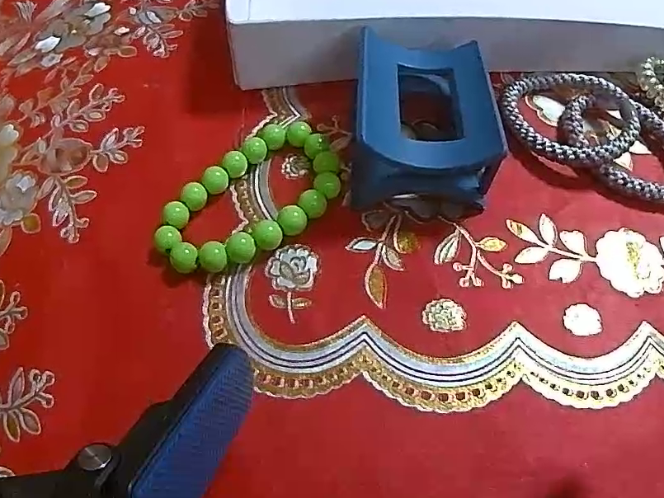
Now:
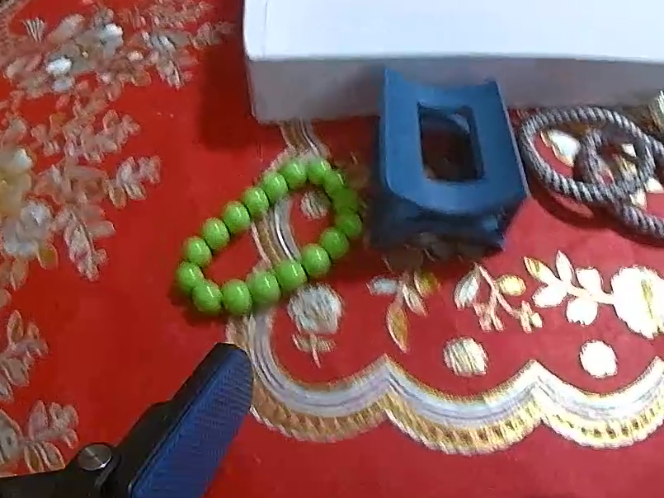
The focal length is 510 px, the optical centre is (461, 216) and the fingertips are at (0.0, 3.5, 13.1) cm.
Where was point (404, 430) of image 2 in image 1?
[379, 389]
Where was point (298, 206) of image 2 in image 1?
[277, 167]
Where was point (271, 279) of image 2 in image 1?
[248, 238]
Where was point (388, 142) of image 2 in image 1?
[367, 103]
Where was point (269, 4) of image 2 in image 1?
out of view
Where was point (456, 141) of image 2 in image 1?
[436, 102]
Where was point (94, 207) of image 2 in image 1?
[77, 175]
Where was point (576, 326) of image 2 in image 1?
[558, 284]
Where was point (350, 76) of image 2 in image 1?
[331, 41]
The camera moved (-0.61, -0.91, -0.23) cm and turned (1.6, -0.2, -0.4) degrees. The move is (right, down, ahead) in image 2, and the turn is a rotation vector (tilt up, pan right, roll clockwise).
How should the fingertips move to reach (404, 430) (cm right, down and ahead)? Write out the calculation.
In image 1: (379, 389)
Lens distortion: too large to triangulate
Estimated depth ~ 13.4 cm
Right of the camera ~ -1.6 cm
Down from the camera ~ 6.0 cm
From the fingertips = (right, down, depth) - fingertips = (-1.6, 6.0, 13.4) - (0.0, 3.5, 13.1) = (-1.6, 2.5, 0.3) cm
Between the fingers? no
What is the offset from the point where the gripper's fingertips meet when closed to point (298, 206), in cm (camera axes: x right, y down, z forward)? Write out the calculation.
In image 1: (277, 167)
Lens distortion: small
With the camera's turn undone = (277, 167) rotated by (-1.6, 0.2, 0.4) degrees = (280, 180)
Disparity in y = 180 - 206 = -26 px
Pixels from centre = 180 - 216 = -36 px
Depth = (focal length * move down - pixels from centre * move ahead) / disparity = (510 * (-0.91) - (-36) * (-0.23)) / (-26) = (-464.1 - 8.28) / (-26) = -472.38 / (-26) = 18.2 cm
Right of the camera ~ -6.1 cm
Down from the camera ~ -0.4 cm
From the fingertips = (right, down, depth) - fingertips = (-6.1, -0.4, 18.2) - (0.0, 3.5, 13.1) = (-6.1, -3.9, 5.1) cm
Between the fingers? no
